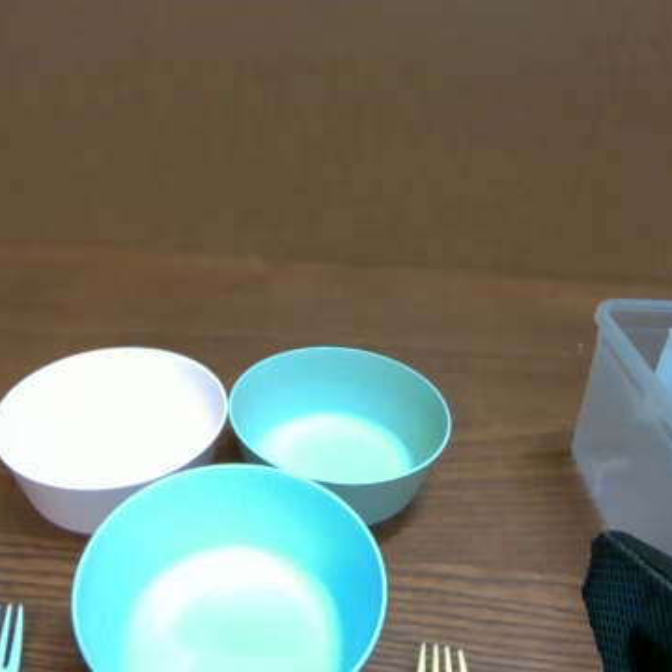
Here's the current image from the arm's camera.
Operator: So in this shot, is the blue bowl @ (228, 581) right or left of the green cup?
Robot: left
Operator: Image-space vertical direction of the green cup relative to the blue bowl @ (228, 581): up or down?
Robot: up
Operator: Picture the gripper moving 21 inches forward the way it points: would its fingertips end up past the green cup? (Y/N)
Robot: Y
